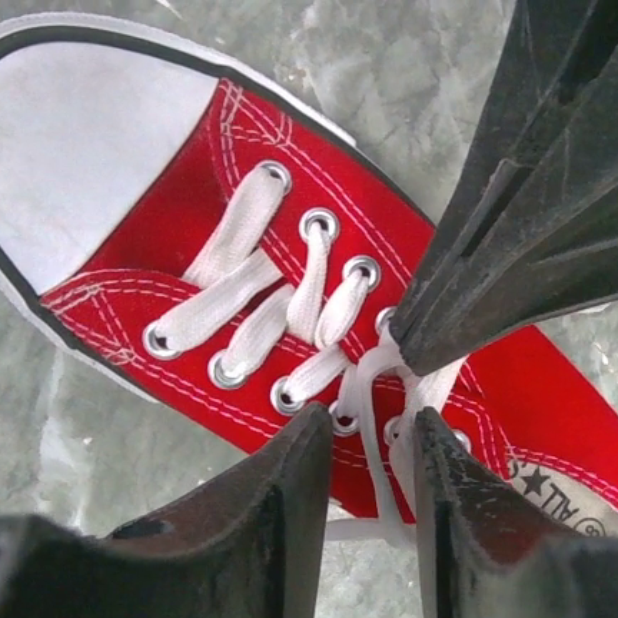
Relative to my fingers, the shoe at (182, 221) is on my left.
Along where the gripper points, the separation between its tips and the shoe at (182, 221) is 3.4 cm.
